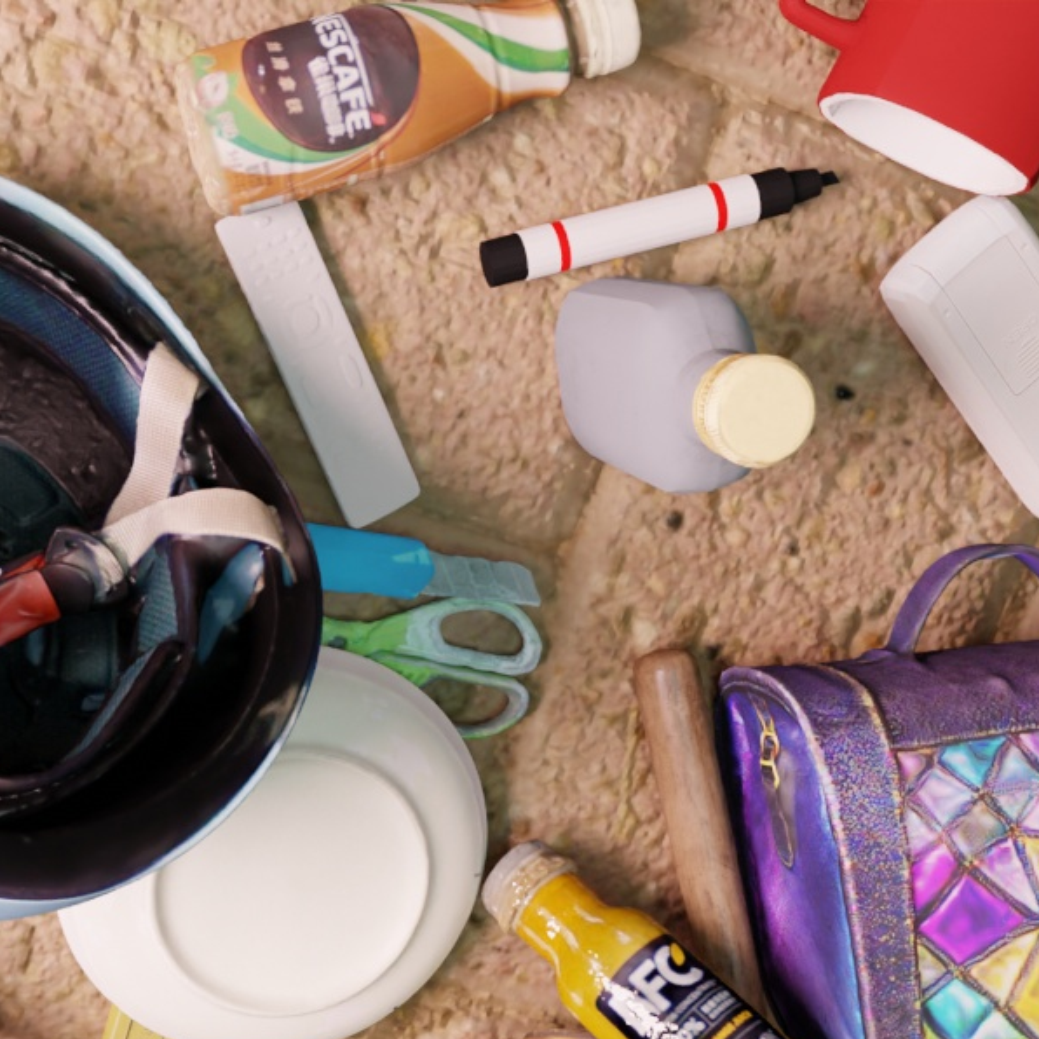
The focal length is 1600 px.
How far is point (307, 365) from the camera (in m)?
0.618
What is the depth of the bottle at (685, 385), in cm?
57.1
